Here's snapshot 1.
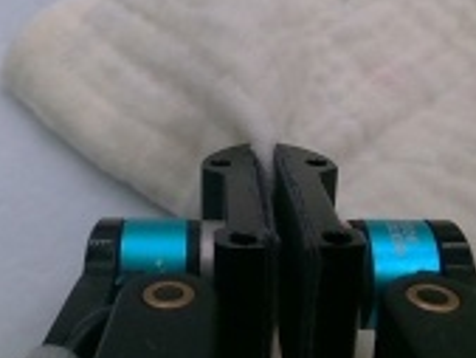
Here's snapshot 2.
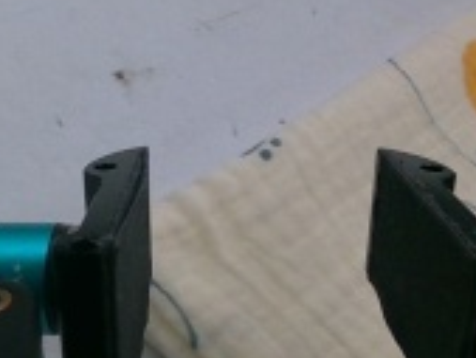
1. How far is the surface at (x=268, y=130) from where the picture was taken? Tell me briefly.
Somewhere near 193 millimeters.
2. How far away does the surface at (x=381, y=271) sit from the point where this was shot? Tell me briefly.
I'd estimate 107 millimeters.
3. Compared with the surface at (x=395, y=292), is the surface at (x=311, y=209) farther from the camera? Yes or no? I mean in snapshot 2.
Yes
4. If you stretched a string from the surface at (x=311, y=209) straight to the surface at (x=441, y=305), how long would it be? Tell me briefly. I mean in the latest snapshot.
That's roughly 96 millimeters.
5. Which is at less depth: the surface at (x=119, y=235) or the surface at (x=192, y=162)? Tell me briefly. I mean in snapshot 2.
The nearer one is the surface at (x=119, y=235).
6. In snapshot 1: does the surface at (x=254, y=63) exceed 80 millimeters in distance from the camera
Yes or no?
Yes
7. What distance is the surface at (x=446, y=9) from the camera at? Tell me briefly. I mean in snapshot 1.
The depth is 139 millimeters.
